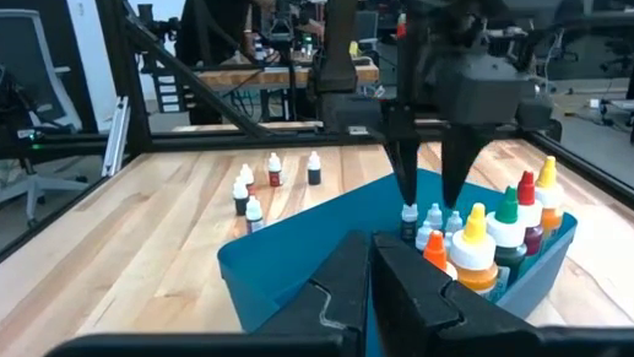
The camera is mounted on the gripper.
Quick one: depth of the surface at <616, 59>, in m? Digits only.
3.71
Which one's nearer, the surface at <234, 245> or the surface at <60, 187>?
surface at <234, 245>
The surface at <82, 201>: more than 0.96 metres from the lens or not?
no
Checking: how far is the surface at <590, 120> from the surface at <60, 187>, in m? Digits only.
4.20
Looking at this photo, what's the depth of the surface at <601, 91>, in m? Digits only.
3.79
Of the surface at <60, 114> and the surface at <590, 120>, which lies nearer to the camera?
surface at <60, 114>
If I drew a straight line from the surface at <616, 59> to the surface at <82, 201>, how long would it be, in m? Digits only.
4.65
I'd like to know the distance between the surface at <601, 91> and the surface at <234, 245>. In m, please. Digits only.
4.61
